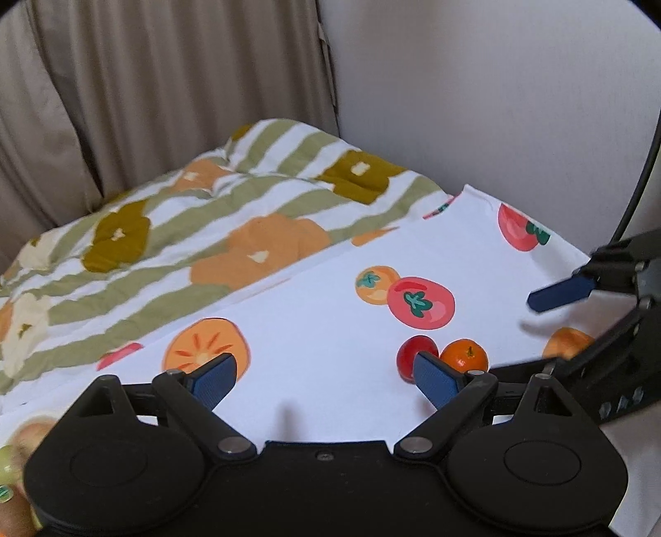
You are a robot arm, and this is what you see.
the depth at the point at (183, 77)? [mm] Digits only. 857
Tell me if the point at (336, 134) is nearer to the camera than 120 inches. Yes
